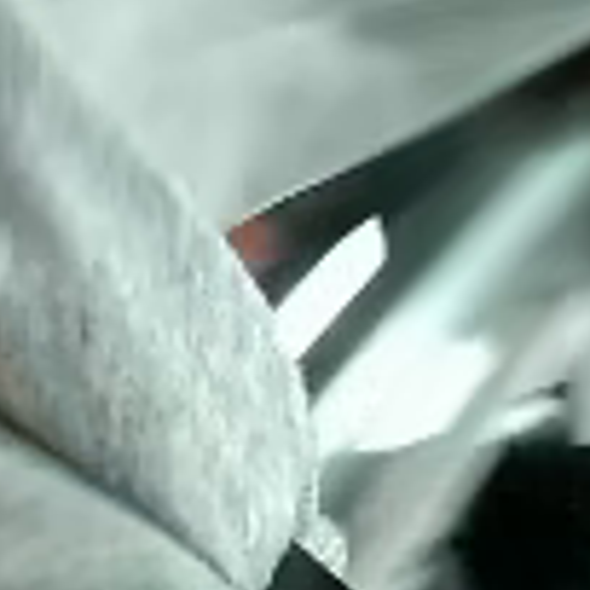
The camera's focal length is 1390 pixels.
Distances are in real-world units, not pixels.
line length pixel 552,257 to pixel 540,465 = 5.9 inches
pixel 338,321 distance from pixel 575,500 = 6.4 inches
depth at pixel 338,321 = 24.4 inches
pixel 540,465 camera range = 27.9 inches
direct distance pixel 552,141–pixel 326,378 = 9.9 inches
pixel 552,257 depth estimate = 31.9 inches
pixel 500,558 camera distance = 27.5 inches
which nearer pixel 326,378 vs pixel 552,141 = pixel 326,378
